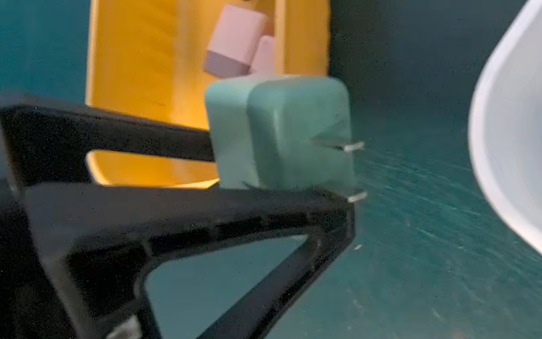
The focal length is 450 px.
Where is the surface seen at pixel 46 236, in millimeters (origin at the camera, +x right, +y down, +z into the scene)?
(-38, 12, 88)

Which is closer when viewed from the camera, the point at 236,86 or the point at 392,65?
the point at 236,86

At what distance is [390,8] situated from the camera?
28.5cm

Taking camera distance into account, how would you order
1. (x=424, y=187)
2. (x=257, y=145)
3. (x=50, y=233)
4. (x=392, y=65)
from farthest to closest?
(x=392, y=65) > (x=424, y=187) > (x=257, y=145) > (x=50, y=233)

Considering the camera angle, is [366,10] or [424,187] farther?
[366,10]

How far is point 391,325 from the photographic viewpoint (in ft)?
0.797

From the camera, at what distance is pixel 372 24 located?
11.47 inches

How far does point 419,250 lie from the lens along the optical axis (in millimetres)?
241

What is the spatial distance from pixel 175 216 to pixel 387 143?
19.3 cm

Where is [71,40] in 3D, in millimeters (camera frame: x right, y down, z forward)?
(-184, -110, 507)

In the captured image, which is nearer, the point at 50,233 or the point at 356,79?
the point at 50,233

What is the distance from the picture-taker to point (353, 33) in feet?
0.982

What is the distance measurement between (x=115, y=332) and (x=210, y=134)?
69mm

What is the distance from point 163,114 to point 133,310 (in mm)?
296

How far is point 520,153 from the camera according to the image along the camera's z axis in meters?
0.188

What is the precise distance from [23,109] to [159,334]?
0.246ft

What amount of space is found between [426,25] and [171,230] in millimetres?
223

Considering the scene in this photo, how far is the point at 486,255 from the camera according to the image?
21.7 centimetres

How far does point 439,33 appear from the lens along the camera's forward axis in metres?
0.261

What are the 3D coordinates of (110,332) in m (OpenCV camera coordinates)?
(-0.030, 0.030, 0.092)

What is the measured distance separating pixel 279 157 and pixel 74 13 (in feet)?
1.472

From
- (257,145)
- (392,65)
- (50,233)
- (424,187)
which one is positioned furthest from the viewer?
(392,65)

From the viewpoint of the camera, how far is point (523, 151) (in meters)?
0.190
